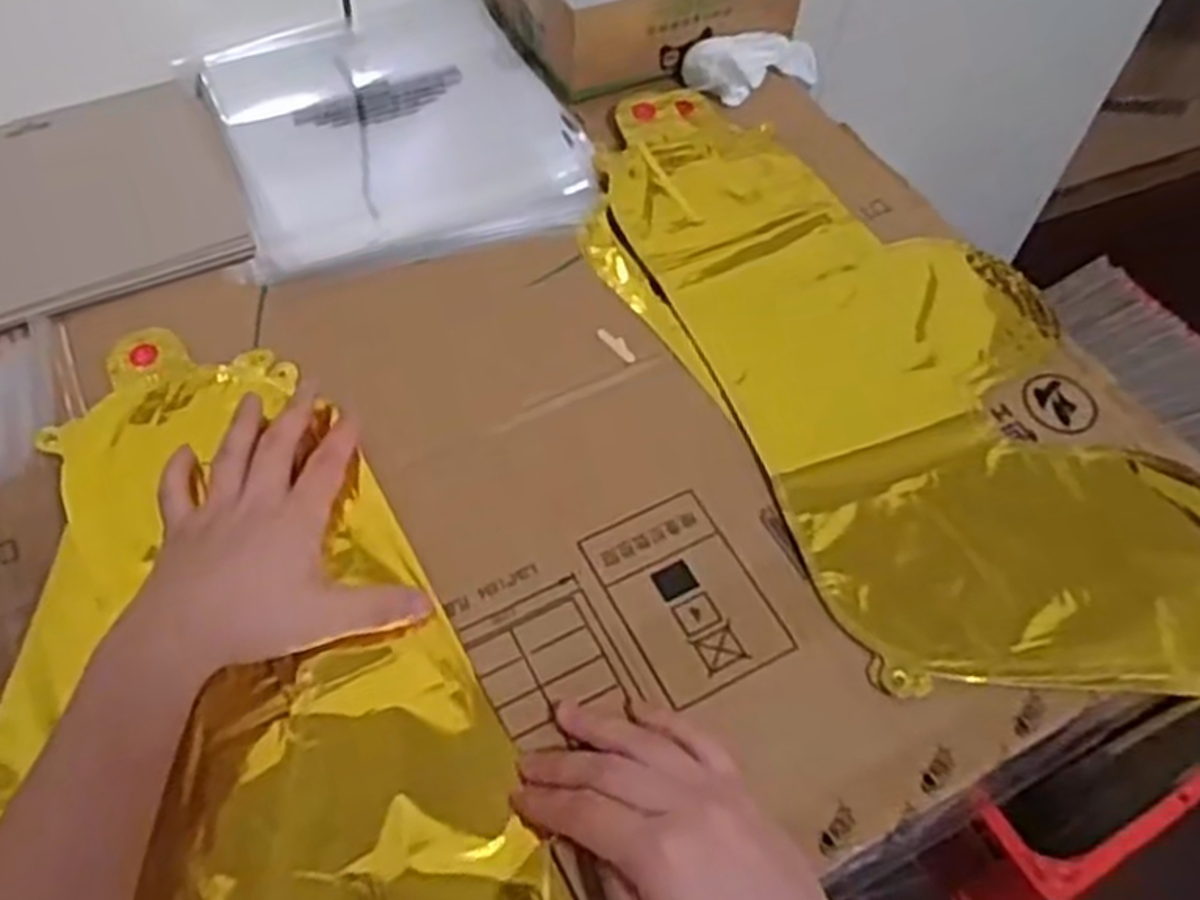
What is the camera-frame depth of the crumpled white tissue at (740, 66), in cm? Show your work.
Opposite edges: (680, 77), (817, 62)
Real size across the line of sight ≈ 9.3 cm
Apparent size = √((817 - 680)² + (77 - 62)²) = 138 px
Focal length ≈ 1030 px
Distance from the camera = focal length × real size / apparent size = 1030 × 9.3 / 138 = 69.4 cm
